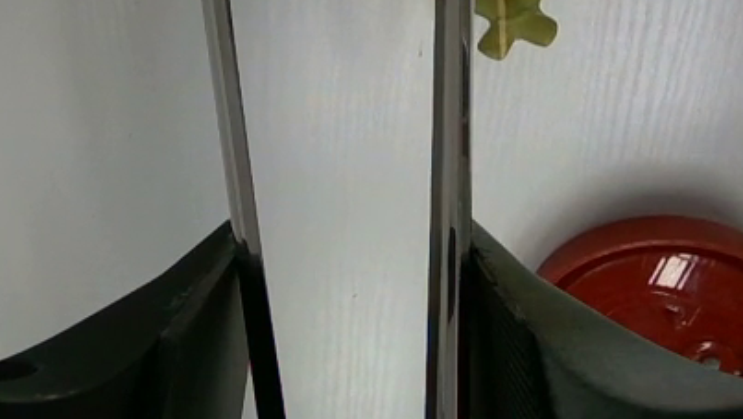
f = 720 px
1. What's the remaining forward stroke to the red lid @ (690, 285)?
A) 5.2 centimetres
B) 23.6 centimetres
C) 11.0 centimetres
A
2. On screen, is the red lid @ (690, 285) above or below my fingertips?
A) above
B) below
B
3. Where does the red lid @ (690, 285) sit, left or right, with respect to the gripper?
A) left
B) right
B
